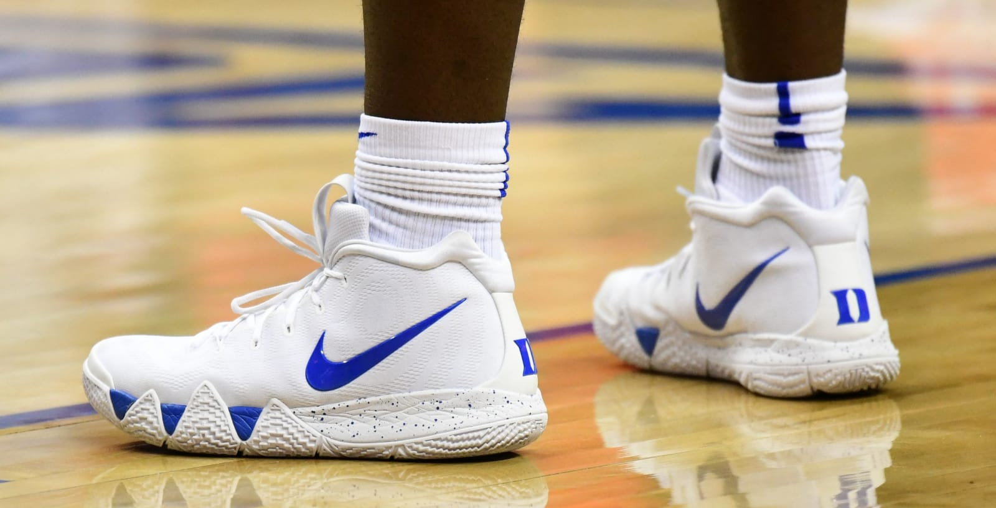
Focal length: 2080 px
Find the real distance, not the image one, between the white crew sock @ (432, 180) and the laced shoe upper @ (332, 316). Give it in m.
0.12

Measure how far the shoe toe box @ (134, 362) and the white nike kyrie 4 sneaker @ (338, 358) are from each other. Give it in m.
0.15

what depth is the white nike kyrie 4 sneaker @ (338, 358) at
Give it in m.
1.40

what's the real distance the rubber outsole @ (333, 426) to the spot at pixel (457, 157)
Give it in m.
0.20

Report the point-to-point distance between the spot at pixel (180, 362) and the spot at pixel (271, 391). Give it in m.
0.07

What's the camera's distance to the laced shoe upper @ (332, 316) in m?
1.41

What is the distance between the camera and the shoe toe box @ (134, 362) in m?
1.44

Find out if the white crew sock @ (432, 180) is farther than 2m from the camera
No

